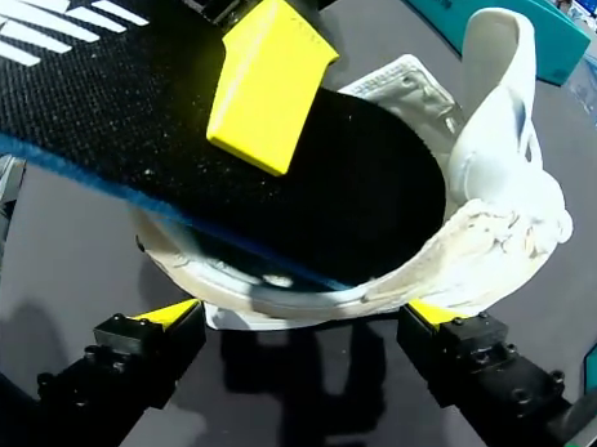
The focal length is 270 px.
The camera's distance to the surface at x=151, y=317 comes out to 3.5 inches.
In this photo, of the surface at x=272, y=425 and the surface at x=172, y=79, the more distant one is the surface at x=272, y=425.
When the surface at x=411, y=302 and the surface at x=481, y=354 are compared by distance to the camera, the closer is the surface at x=481, y=354.
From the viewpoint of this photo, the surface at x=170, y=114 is 1.9 inches away.
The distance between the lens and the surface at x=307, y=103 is 2.4 inches.
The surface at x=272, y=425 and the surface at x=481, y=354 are 5.3 inches apart.
